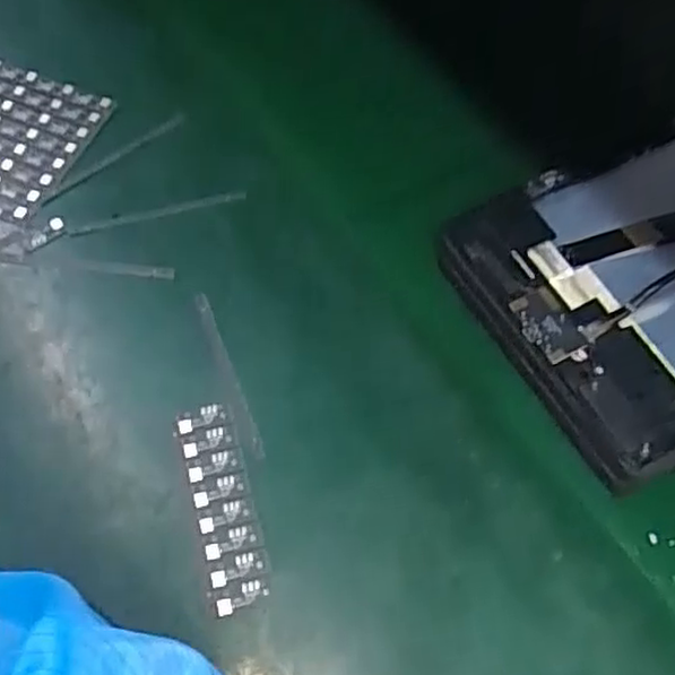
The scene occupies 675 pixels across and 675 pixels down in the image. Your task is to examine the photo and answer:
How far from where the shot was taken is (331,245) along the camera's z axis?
44.1 centimetres

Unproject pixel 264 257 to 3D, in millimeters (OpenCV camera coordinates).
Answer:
(-38, -42, 425)

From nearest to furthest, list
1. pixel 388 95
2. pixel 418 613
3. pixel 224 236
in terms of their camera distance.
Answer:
1. pixel 418 613
2. pixel 224 236
3. pixel 388 95

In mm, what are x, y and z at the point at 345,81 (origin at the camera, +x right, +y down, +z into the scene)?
(8, -262, 842)

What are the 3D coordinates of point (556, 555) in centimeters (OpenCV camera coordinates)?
(9.5, 9.5, 34.2)

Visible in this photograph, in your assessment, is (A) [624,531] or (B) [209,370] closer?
(A) [624,531]

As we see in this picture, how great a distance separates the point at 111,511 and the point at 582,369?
22.1cm

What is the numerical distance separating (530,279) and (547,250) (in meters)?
0.02

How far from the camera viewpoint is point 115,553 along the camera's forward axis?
343 mm

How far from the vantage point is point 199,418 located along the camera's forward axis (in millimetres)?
369

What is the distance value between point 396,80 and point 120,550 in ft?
2.12

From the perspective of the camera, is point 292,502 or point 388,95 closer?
point 292,502

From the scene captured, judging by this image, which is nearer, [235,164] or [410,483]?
[410,483]

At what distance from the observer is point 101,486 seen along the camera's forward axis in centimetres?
36.3

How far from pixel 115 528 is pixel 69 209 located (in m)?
0.18

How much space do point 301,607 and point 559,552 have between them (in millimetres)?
114

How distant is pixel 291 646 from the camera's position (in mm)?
324

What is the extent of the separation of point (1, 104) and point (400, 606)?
357 mm

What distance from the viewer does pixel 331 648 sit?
324mm

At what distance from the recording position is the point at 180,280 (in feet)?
1.34

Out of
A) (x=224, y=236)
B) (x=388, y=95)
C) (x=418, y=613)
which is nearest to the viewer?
(x=418, y=613)

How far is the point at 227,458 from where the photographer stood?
0.36 m

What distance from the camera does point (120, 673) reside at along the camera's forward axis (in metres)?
0.25
